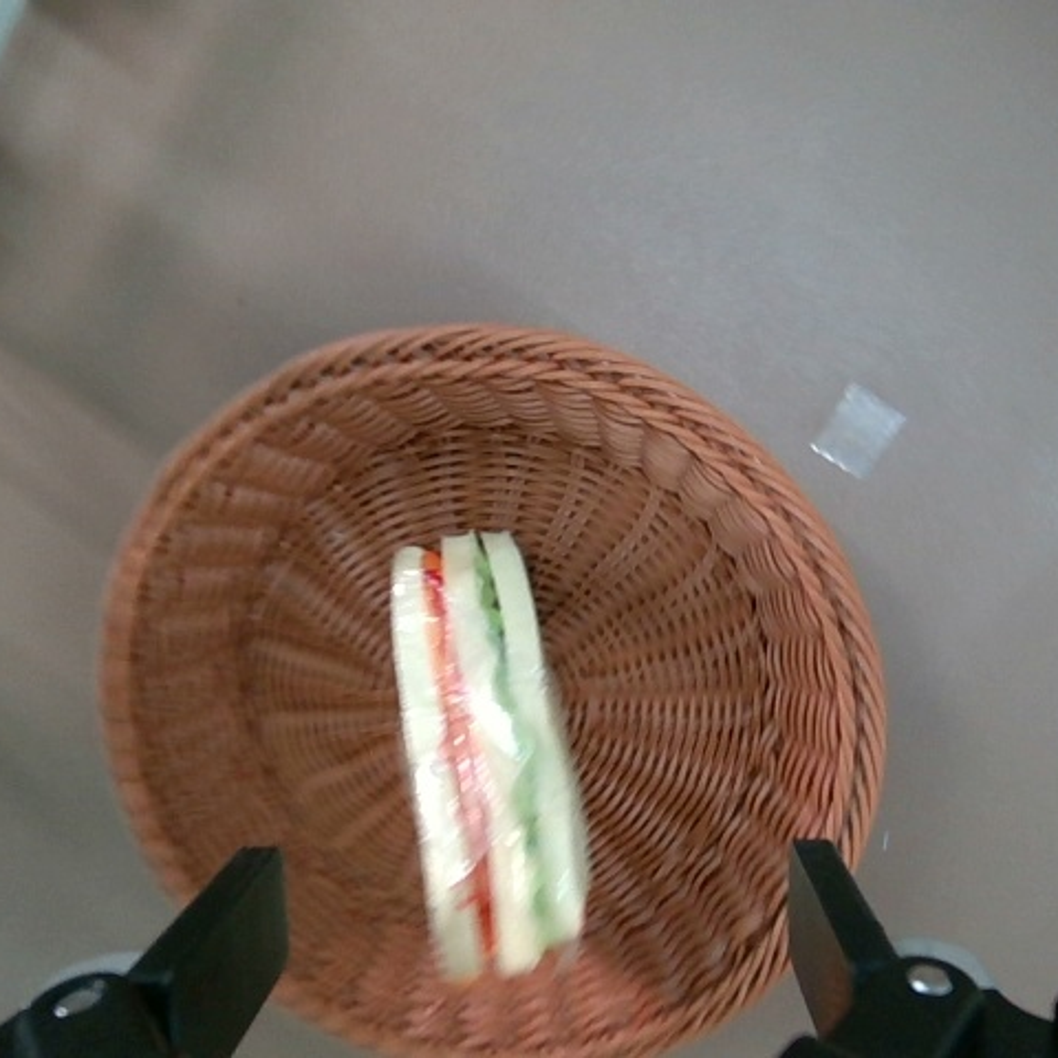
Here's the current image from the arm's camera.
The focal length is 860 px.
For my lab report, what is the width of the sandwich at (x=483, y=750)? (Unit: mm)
52

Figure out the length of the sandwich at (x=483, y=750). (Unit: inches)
5.8

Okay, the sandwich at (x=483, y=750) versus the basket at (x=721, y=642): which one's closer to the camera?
sandwich

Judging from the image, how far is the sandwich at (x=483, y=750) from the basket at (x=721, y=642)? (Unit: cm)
10.7

